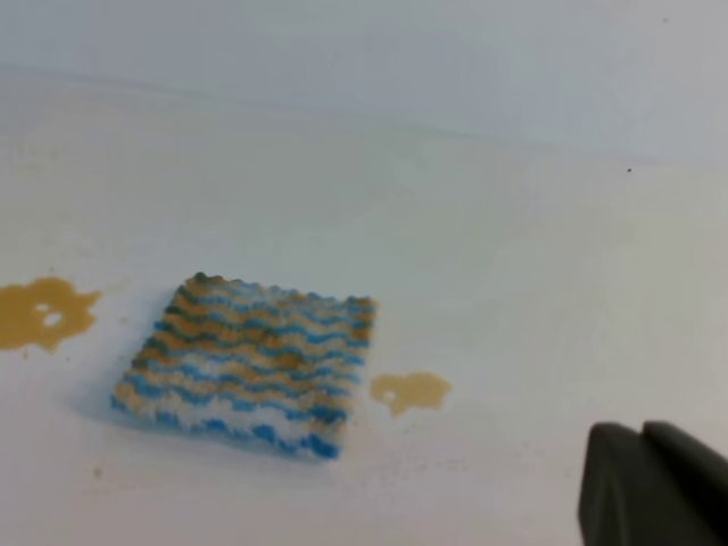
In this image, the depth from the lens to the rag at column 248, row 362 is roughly 13 inches.
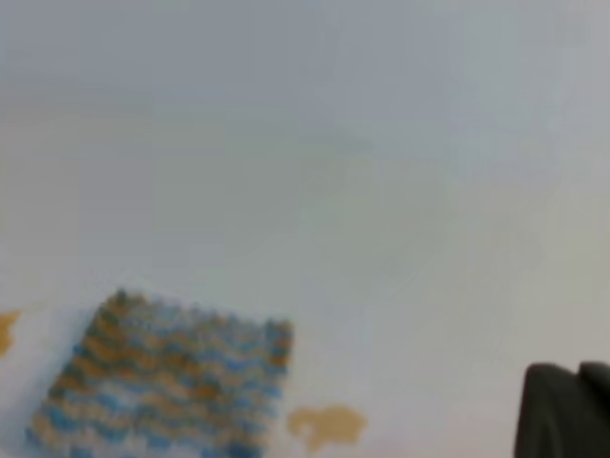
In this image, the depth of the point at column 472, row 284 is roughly 18 inches.
